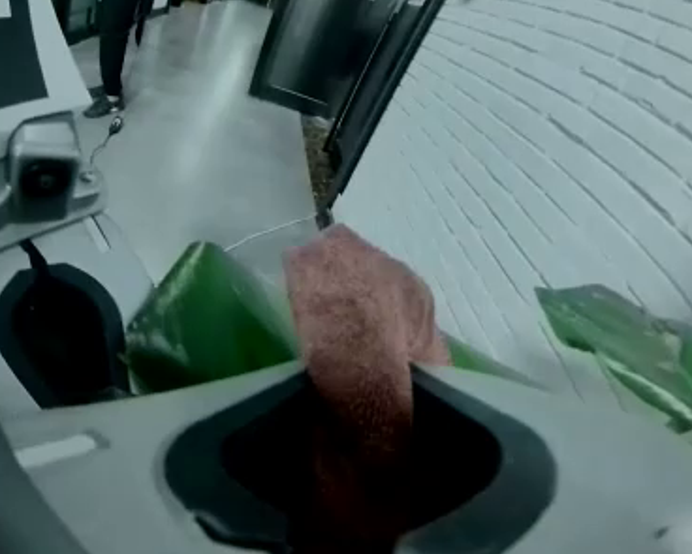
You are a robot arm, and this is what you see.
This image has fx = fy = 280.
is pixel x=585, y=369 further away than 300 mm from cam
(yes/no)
yes
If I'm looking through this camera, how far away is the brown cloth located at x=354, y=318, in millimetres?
92 mm
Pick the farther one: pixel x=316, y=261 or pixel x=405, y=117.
pixel x=405, y=117
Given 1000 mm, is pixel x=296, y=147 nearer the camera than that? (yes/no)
no
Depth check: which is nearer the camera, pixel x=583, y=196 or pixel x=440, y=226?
pixel x=583, y=196
